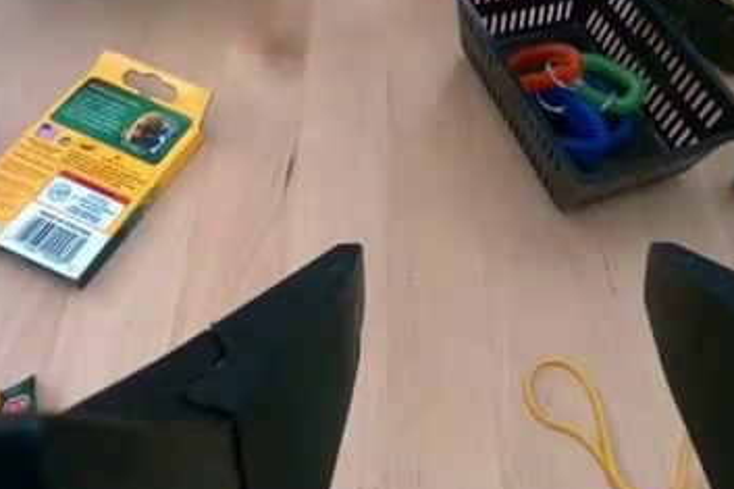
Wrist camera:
How far away does the orange coil seen at [558, 57] sit from the point where this was shot?
Around 0.391 m
How far away does the yellow crayon box seen at [59, 202] sit from the point where this was shot?
Around 0.310 m
Could you work out how far sideways the hand needs to shift to line up with the orange coil seen at [558, 57]?
Right by 0.051 m
How far sideways must you move the gripper to be aligned with the yellow crayon box seen at [59, 202]?
Left by 0.191 m
